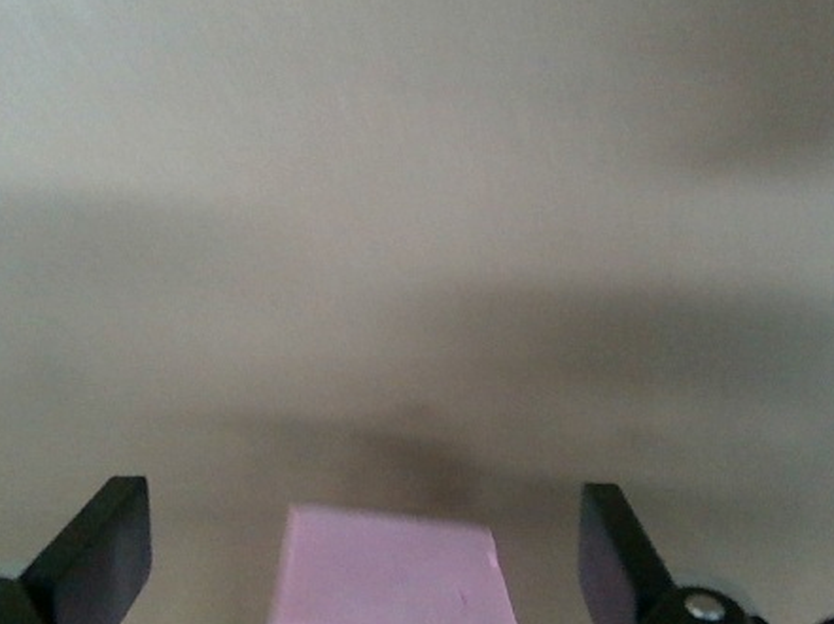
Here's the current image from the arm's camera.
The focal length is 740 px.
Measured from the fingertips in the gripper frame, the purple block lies 0.2 inches right, 0.7 inches down and 0.1 inches back.
